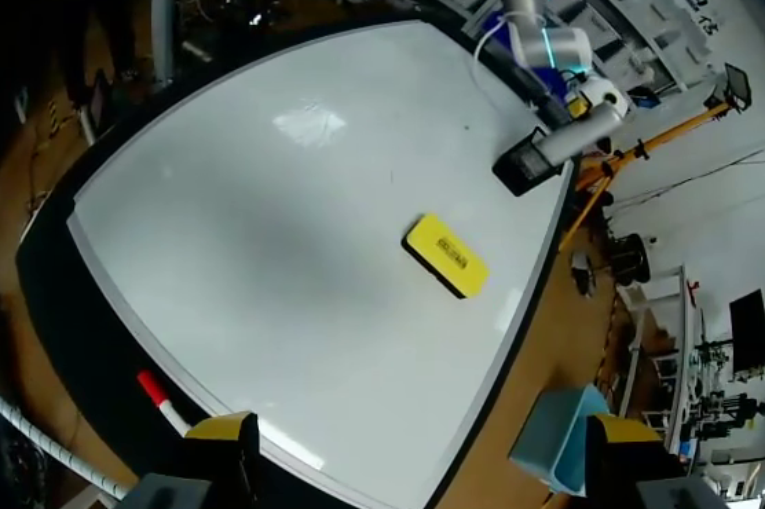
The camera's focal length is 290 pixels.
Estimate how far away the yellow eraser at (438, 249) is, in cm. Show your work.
Physical span ≈ 10.9 cm
Opposite edges: (414, 227), (480, 287)
Span in the image = √((480 − 414)² + (287 − 227)²) = 89 px
Distance = focal length × physical span ÷ span in the image = 290 × 10.9 ÷ 89 = 35.5 cm
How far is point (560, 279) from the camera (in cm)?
182.1
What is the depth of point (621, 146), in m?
1.727
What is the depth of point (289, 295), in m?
0.269
